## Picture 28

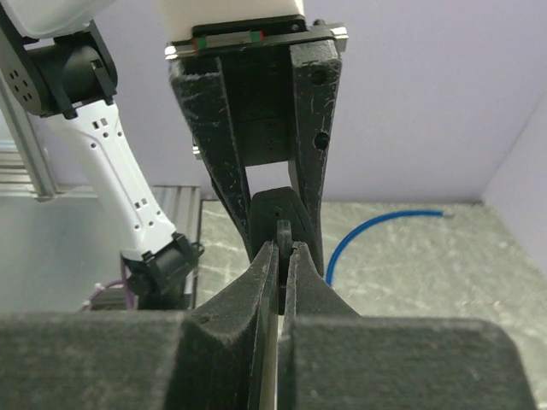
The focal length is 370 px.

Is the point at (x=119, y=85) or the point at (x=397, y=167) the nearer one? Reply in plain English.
The nearer to the camera, of the point at (x=119, y=85) and the point at (x=397, y=167), is the point at (x=119, y=85).
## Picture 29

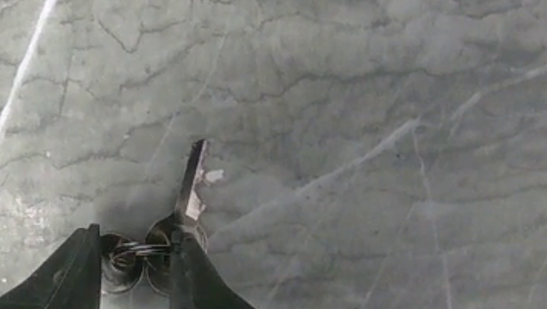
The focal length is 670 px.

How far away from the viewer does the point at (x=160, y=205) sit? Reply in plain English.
From the lens, the point at (x=160, y=205) is about 15.2 centimetres away.
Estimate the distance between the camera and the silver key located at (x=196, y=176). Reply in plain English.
The distance between the lens and the silver key located at (x=196, y=176) is 15.1 centimetres.
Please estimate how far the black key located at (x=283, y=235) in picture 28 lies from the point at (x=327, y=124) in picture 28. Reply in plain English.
The Euclidean distance from the black key located at (x=283, y=235) in picture 28 to the point at (x=327, y=124) in picture 28 measures 6.0 centimetres.
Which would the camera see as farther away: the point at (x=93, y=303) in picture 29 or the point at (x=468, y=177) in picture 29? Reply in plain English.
Comparing the point at (x=93, y=303) in picture 29 with the point at (x=468, y=177) in picture 29, the object at greater depth is the point at (x=468, y=177) in picture 29.
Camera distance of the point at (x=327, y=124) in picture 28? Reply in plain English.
The point at (x=327, y=124) in picture 28 has a depth from the camera of 17.2 centimetres.
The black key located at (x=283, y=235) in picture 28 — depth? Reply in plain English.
The black key located at (x=283, y=235) in picture 28 is at a depth of 14.7 centimetres.
